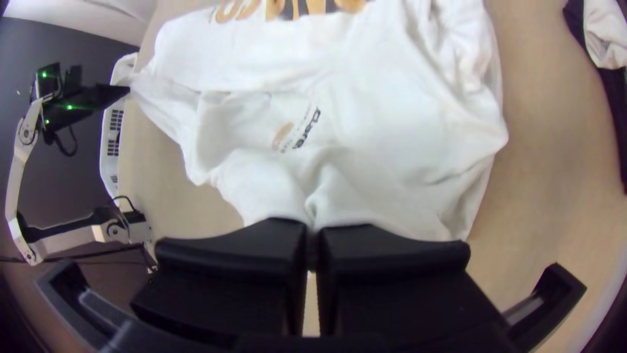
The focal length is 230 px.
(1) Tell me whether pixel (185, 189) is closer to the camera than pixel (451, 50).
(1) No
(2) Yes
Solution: (1) No
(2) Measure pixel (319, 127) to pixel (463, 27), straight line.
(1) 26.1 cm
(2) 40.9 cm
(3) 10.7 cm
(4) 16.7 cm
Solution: (4) 16.7 cm
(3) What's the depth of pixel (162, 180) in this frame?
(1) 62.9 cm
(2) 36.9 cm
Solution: (2) 36.9 cm
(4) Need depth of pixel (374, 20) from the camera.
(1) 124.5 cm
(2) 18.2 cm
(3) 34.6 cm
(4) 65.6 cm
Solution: (2) 18.2 cm
